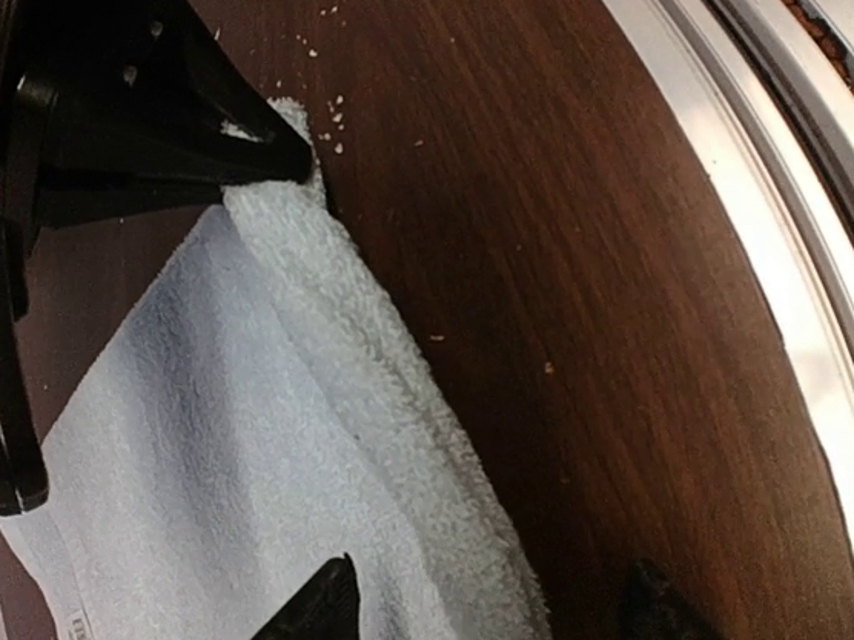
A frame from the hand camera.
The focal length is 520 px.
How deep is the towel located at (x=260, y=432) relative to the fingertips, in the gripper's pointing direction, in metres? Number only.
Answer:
0.07
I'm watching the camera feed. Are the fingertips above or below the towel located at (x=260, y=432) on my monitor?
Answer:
Below.
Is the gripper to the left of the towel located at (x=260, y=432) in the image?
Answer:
Nope.
